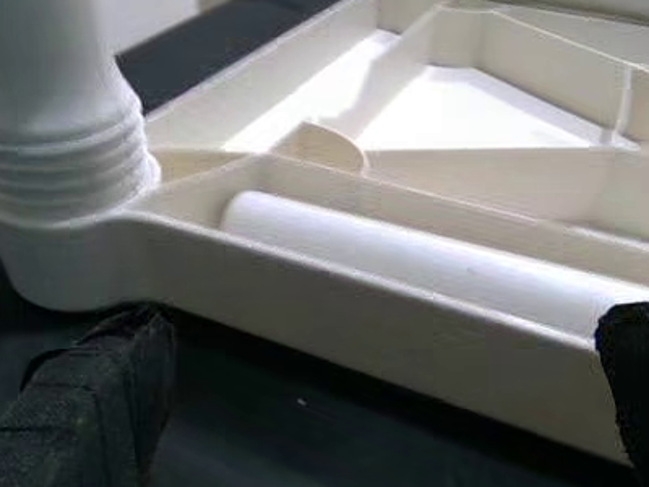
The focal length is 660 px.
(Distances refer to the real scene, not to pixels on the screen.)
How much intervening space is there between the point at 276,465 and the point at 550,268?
86mm

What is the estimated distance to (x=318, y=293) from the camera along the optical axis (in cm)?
16.4

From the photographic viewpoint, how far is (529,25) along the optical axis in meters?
0.36

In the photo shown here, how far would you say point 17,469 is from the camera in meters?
0.06

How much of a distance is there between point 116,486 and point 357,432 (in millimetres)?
98

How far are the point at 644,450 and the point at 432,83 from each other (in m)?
0.29

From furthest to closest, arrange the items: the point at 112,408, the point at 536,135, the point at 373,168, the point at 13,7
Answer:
the point at 536,135 → the point at 373,168 → the point at 13,7 → the point at 112,408

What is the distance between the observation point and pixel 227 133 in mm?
277

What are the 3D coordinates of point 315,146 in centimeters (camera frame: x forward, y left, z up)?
(22.7, 0.3, 3.3)

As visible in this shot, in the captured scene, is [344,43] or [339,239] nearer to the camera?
[339,239]

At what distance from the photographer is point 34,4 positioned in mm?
157

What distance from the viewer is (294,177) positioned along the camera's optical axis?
8.17 inches

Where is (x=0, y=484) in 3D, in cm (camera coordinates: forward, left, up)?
(6.0, 3.0, -2.3)

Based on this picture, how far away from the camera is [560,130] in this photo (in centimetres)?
31.1

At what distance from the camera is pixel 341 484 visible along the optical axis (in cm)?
15.3

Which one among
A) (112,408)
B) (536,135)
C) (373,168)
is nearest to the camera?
(112,408)

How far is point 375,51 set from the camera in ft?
1.24

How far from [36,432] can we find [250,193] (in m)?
0.14

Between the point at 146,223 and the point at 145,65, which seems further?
the point at 145,65

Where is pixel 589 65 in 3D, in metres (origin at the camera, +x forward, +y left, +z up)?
(0.316, -0.129, 0.086)

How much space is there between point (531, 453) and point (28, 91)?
0.16 m
